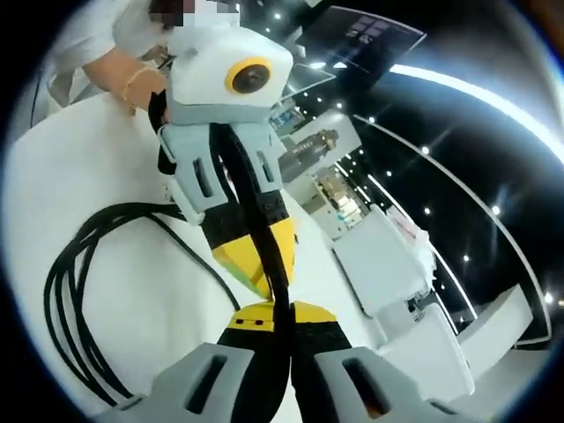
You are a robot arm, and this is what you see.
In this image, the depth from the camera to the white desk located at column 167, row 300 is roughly 0.10 metres.
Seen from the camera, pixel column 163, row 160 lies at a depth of 0.10 metres.
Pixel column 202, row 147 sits 0.11 metres from the camera.
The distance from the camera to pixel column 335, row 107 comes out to 4.56 metres.
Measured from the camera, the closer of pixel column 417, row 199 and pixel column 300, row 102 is pixel column 417, row 199.
